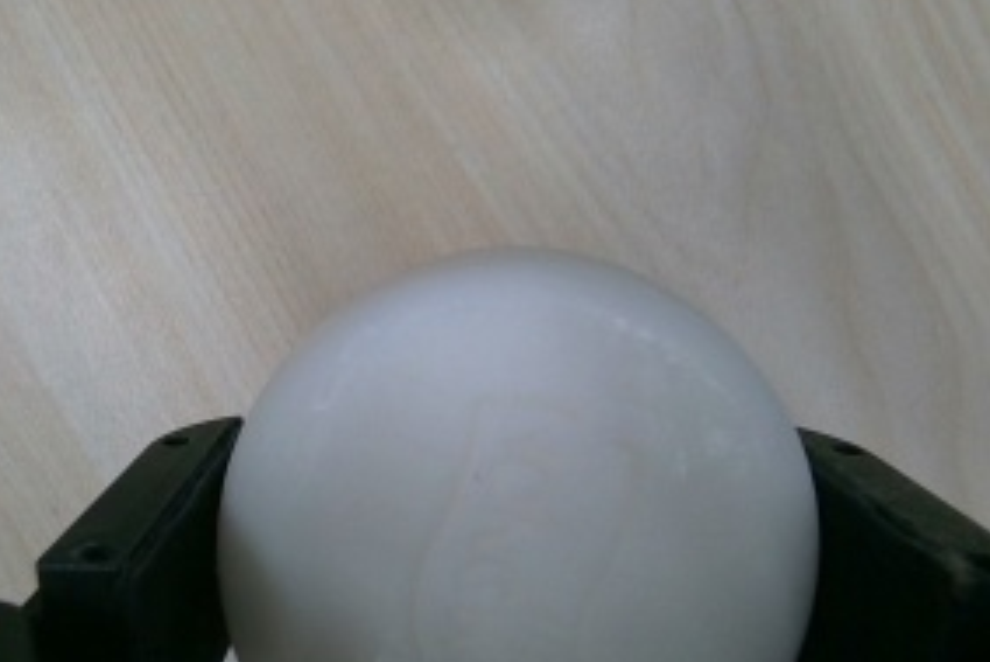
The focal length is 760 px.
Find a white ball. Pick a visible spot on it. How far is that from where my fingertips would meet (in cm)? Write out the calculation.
Where the fingertips would meet: at (482, 453), depth ~ 11.2 cm
White ball: at (519, 548), depth ~ 7.1 cm
Ahead = object depth - fingertip depth = 7.1 - 11.2 = -4.1 cm
Right of the fingertips ~ 0.0 cm
Down from the fingertips ~ 0.6 cm
Total distance = sqrt(ahead**2 + right**2 + down**2) = sqrt((-4.1)**2 + 0.0**2 + 0.6**2) = 4.1 cm
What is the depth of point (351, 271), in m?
0.148
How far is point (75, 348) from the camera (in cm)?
15.0
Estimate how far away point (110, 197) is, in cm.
14.8
